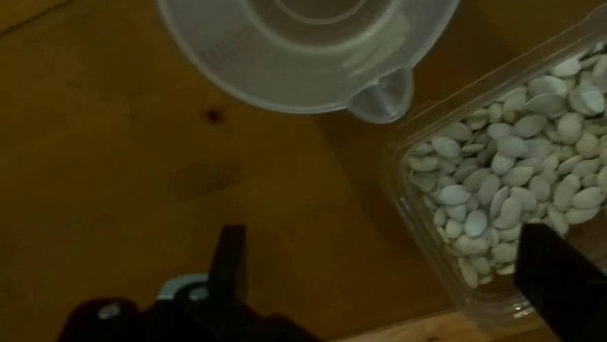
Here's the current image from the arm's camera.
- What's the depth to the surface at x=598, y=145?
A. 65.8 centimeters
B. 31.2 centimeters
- B
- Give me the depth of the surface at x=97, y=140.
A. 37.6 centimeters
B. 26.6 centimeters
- A
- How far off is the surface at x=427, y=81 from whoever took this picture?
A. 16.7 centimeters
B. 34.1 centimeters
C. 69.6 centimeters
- B
